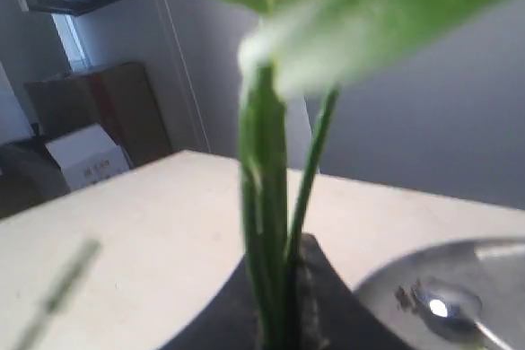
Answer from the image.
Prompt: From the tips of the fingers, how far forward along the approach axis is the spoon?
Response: 14.9cm

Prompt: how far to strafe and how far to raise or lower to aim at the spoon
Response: Right by 11.7cm, down by 14.0cm

